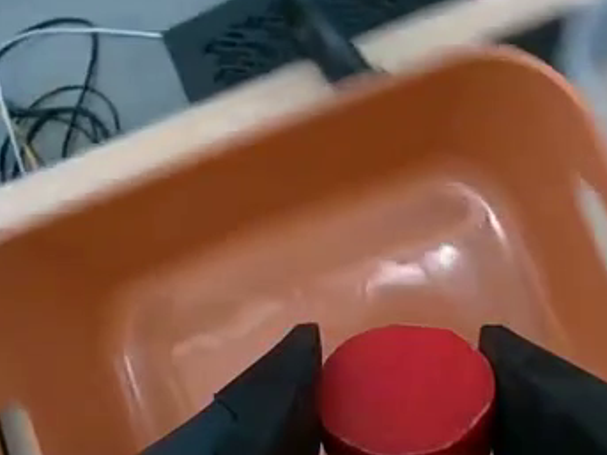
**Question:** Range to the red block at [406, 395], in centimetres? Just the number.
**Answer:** 8.8

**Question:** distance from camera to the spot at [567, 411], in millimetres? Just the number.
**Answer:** 68

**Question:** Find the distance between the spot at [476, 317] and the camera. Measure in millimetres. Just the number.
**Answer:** 227

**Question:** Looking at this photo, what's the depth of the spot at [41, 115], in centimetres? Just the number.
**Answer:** 127.0

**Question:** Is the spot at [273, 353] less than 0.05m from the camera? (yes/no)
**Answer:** No

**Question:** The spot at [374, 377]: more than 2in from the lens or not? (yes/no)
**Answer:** Yes

